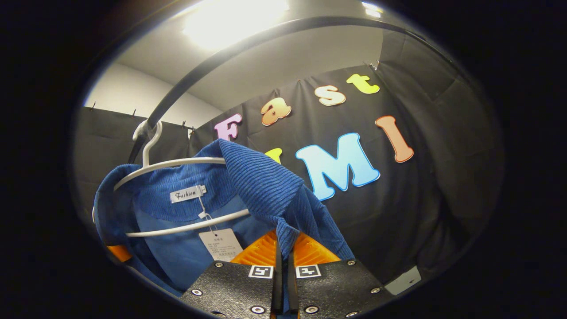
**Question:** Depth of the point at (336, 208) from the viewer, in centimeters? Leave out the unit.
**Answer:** 60.4

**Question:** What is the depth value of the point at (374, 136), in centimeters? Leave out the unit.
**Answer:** 63.4

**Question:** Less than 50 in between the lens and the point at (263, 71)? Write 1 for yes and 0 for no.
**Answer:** 0

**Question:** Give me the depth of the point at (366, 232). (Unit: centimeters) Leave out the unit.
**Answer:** 51.6

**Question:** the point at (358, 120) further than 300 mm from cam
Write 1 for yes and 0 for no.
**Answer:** 1

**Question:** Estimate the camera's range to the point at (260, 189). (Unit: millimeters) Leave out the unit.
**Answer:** 120

